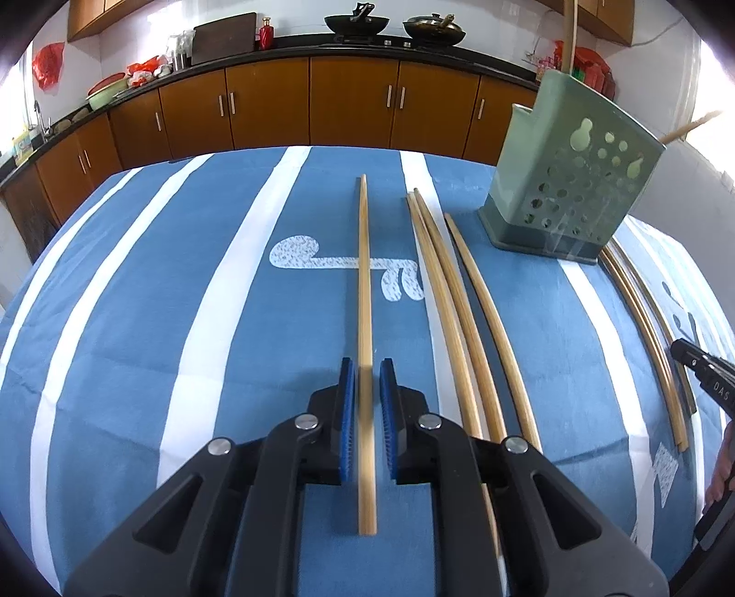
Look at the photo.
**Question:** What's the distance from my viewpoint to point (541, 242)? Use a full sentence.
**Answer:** The depth of point (541, 242) is 19.2 centimetres.

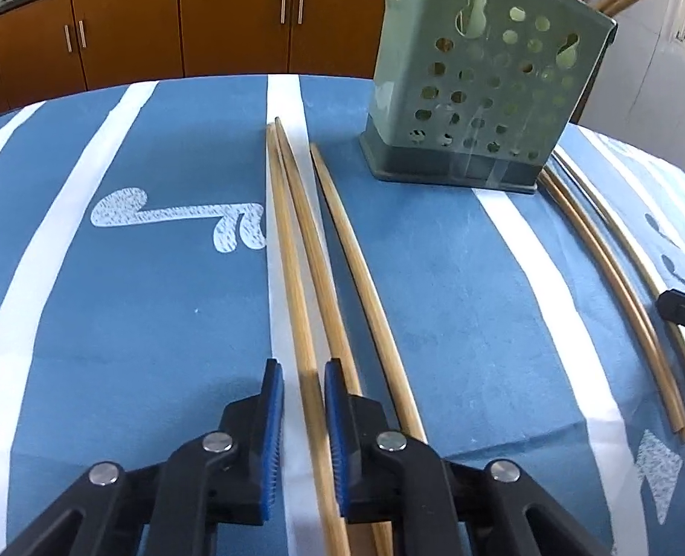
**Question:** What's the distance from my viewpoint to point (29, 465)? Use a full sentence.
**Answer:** The depth of point (29, 465) is 8.4 centimetres.

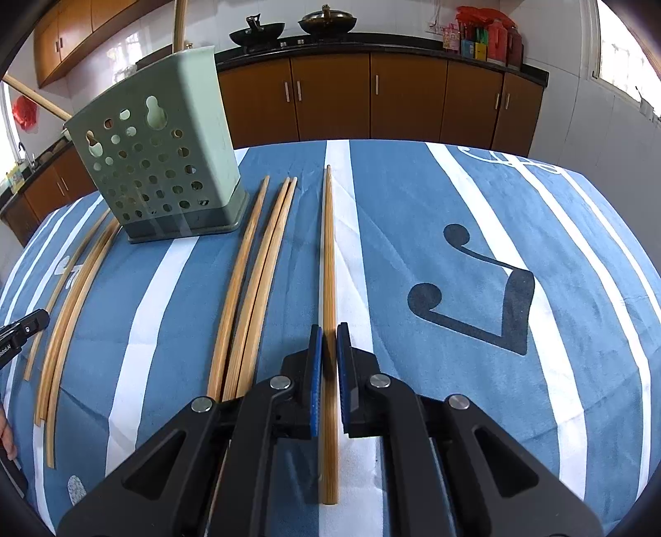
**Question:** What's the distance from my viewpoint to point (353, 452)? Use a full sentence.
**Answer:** The depth of point (353, 452) is 9.1 centimetres.

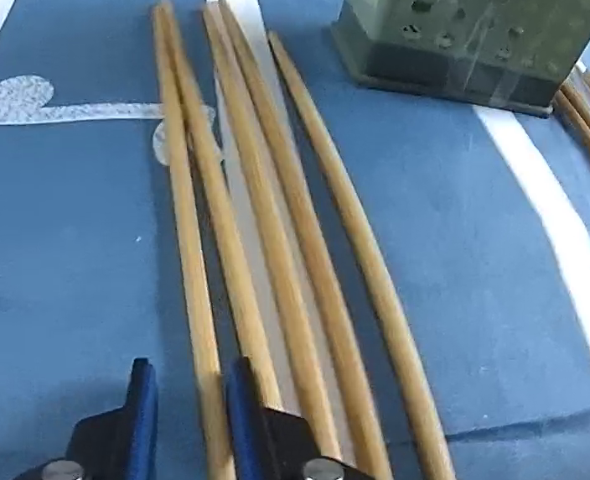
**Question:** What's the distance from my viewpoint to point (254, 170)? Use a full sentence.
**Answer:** The depth of point (254, 170) is 17.3 centimetres.

